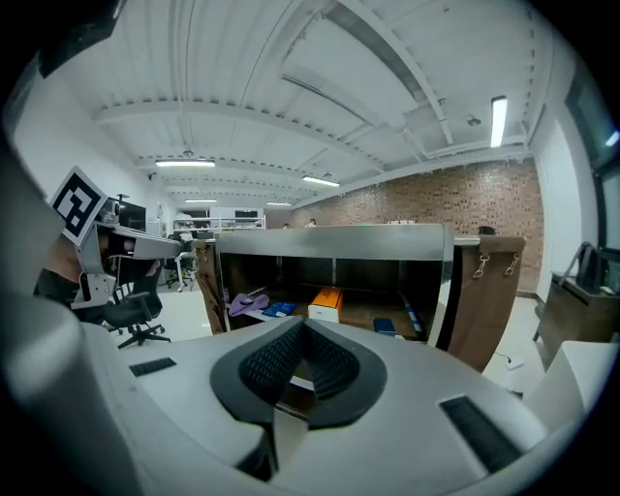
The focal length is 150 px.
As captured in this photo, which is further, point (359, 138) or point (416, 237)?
point (359, 138)

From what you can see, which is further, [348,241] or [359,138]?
[359,138]

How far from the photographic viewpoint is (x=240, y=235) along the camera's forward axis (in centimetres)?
46.6

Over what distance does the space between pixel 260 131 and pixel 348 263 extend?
265.2cm

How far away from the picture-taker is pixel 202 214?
4.80 m

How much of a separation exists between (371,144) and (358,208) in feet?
6.28

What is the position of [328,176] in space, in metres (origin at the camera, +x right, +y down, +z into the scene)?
(0.544, -1.788, 3.552)

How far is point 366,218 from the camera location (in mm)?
3961

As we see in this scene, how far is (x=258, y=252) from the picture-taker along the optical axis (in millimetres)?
444

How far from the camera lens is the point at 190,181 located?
11.476 feet

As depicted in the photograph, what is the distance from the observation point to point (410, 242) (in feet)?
0.93

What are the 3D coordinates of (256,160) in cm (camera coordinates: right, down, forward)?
(-122.0, -202.5, 306.6)

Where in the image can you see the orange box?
[328, 303]

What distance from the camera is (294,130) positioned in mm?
1959

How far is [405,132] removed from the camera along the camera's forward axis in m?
1.63

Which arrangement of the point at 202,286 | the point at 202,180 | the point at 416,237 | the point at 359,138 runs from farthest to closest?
the point at 202,180
the point at 359,138
the point at 202,286
the point at 416,237

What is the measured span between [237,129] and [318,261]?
260.9 centimetres

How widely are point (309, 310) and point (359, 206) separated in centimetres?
421.1
